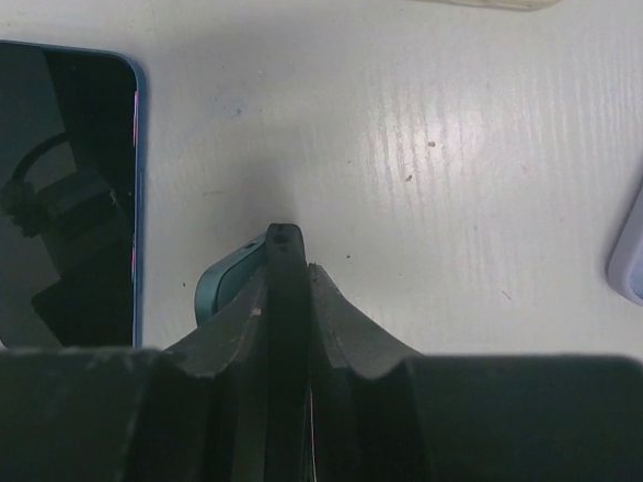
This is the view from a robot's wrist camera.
<question>Relative to the hand, does the phone near (59, 106) fall on the left or right?</question>
<answer>Left</answer>
<question>How much more must the gripper move forward for its fingers to be level with the phone near (59, 106)?</question>
<answer>6.8 centimeters</answer>
